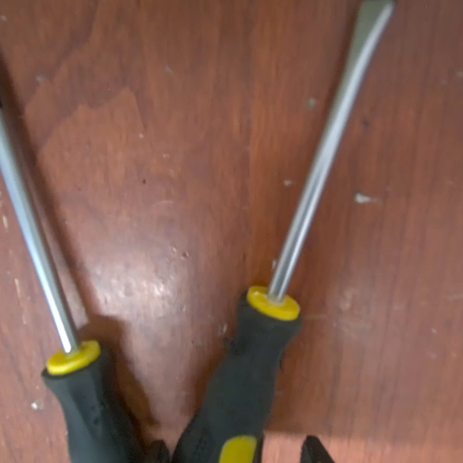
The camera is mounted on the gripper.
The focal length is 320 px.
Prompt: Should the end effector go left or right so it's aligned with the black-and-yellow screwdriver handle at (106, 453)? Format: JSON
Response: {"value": "left"}

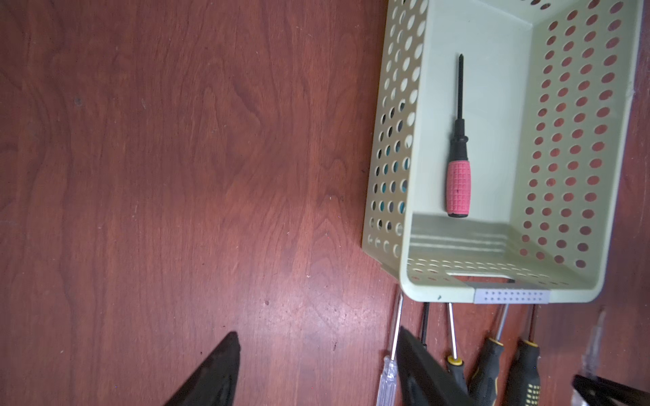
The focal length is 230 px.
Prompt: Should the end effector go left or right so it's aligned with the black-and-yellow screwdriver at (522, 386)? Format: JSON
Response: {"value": "right"}

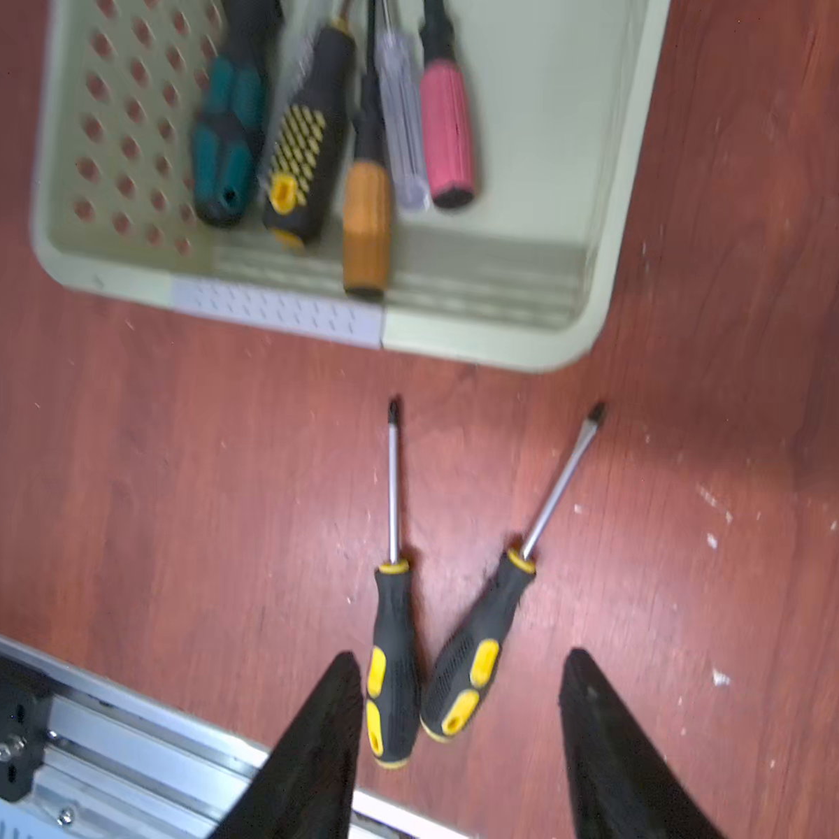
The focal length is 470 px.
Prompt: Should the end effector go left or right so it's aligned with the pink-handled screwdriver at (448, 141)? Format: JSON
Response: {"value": "left"}

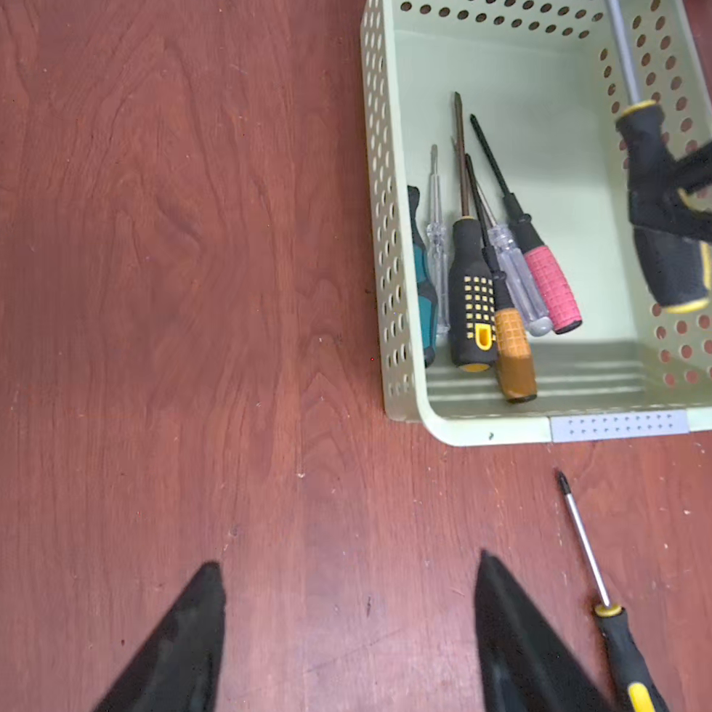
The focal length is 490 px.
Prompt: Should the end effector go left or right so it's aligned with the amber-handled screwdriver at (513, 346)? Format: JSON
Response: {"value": "right"}

